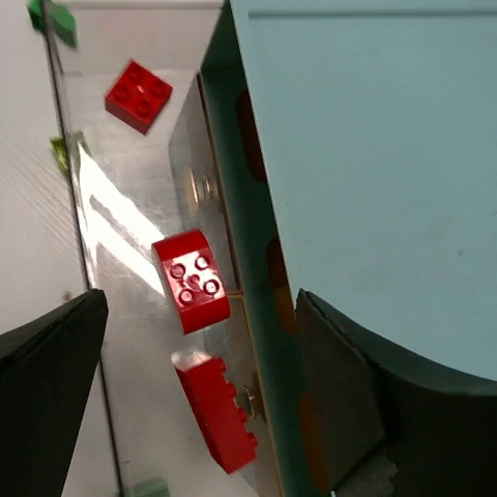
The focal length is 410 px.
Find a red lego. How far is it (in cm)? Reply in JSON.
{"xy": [138, 97], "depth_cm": 25.2}
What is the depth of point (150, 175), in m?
0.325
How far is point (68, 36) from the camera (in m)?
0.408
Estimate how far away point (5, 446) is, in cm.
8.0
